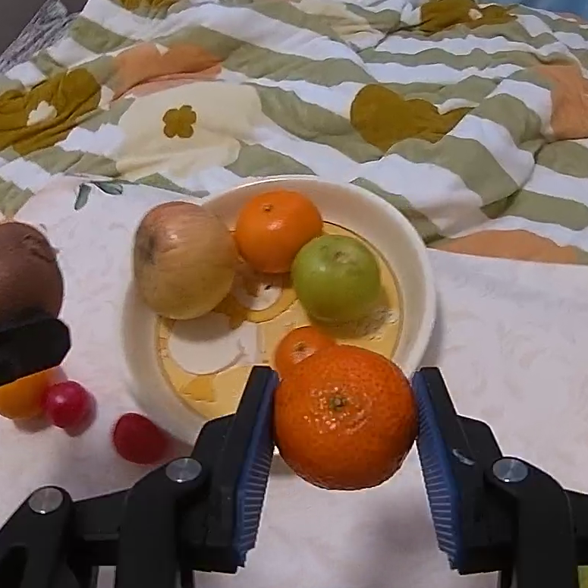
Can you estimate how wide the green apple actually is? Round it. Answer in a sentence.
For the green apple, the width is 5 cm.
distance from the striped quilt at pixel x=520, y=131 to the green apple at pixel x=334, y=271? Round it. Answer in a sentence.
The straight-line distance between the striped quilt at pixel x=520, y=131 and the green apple at pixel x=334, y=271 is 49 cm.
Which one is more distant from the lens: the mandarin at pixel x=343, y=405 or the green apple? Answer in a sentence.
Of the mandarin at pixel x=343, y=405 and the green apple, the one with the larger depth is the green apple.
